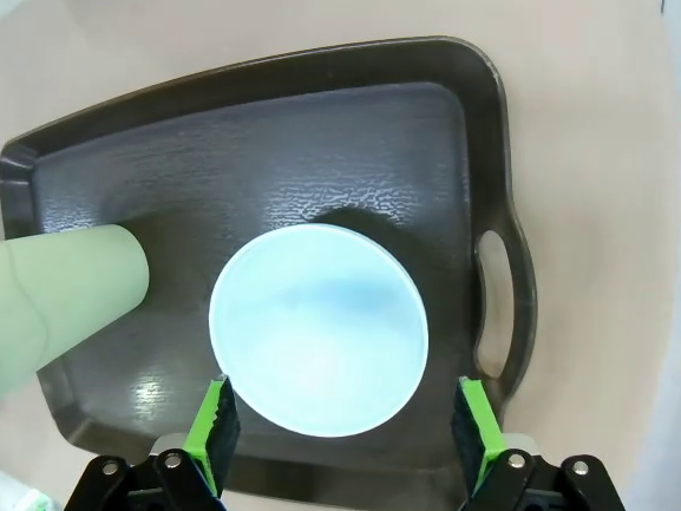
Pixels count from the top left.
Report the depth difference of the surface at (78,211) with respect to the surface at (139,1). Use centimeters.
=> 4 cm
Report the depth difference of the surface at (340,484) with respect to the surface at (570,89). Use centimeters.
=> 7 cm
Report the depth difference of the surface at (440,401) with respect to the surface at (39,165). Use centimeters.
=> -4 cm
